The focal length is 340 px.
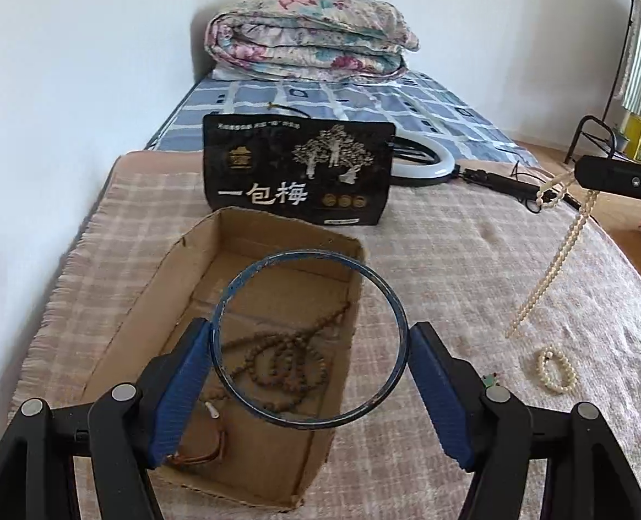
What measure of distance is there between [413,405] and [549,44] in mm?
2165

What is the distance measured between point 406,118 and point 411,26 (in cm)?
88.7

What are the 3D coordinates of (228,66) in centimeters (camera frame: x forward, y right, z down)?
(97.3, -30.6, -64.3)

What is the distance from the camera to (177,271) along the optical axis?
307mm

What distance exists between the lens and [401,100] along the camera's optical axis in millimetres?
1001

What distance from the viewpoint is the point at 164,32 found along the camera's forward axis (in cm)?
63.0

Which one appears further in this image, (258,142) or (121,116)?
(121,116)

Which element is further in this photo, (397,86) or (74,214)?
(397,86)

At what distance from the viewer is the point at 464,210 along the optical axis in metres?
0.524

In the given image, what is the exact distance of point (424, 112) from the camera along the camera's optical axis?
3.078 feet

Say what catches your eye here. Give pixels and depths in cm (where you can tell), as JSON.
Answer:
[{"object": "blue bangle", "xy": [309, 341]}, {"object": "black bag", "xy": [299, 174], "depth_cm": 41.1}, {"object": "cardboard box", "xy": [175, 275], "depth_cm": 30.3}]

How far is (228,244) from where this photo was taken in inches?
14.96

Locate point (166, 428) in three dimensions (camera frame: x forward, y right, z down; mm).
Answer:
(70, -37, 42)

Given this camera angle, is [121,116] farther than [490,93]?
No

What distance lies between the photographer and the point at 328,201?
1.406ft

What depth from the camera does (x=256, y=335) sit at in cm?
31.1

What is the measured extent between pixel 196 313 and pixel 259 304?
6.5cm

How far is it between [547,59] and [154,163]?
2.139 meters
